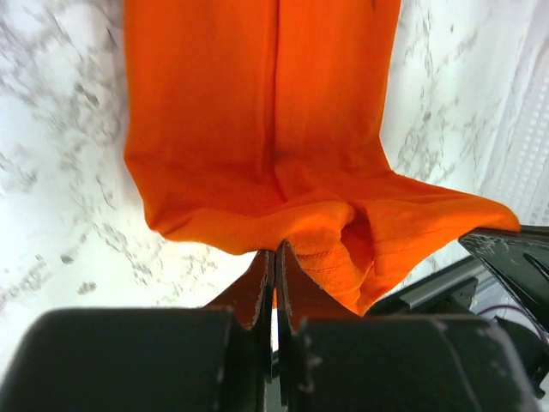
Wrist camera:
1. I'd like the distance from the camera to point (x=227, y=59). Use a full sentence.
By my estimate, point (x=227, y=59) is 0.211 meters from the camera.
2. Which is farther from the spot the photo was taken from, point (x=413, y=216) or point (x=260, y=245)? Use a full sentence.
Comparing how far point (x=413, y=216) and point (x=260, y=245) are from the camera, the farther is point (x=413, y=216).
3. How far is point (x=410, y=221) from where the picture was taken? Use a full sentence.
Measured from the camera, point (x=410, y=221) is 0.183 meters away.
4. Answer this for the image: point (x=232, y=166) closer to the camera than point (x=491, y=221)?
no
